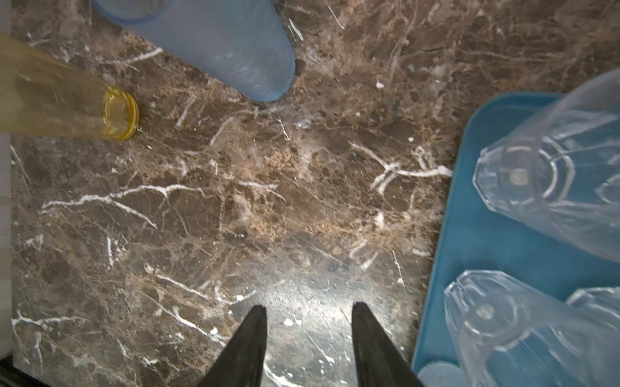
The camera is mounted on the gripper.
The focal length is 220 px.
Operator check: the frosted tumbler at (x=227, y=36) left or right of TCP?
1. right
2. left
2.
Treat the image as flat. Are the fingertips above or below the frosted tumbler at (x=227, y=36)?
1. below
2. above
1.
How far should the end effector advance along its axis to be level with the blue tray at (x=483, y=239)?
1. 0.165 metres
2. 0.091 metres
2.
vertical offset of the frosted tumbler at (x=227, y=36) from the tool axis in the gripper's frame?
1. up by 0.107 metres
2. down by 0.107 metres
1.
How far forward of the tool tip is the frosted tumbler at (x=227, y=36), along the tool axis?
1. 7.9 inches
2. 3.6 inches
2.
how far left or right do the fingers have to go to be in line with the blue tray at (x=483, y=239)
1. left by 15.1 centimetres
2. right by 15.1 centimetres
2.
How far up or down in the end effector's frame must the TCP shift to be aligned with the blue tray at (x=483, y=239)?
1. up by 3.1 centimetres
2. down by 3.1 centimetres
2.
